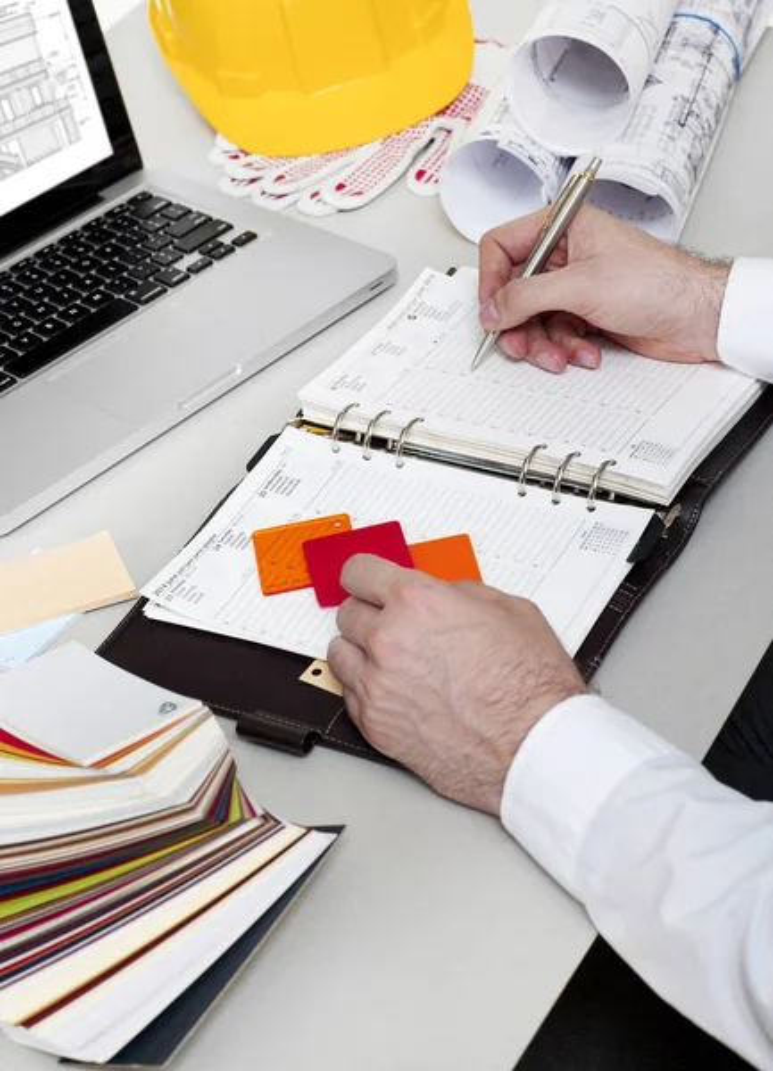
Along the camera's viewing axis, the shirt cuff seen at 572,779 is eighty-one centimetres out.
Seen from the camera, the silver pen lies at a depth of one hundred three centimetres.
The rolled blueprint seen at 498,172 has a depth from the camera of one hundred eighteen centimetres.
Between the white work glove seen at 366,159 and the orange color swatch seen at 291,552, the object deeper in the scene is the white work glove.
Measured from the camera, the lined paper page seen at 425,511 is ninety-four centimetres away.
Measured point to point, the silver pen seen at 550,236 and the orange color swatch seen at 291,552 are twenty-six centimetres apart.
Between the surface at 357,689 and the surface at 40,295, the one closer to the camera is the surface at 357,689.
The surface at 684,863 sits seventy-nine centimetres from the camera.
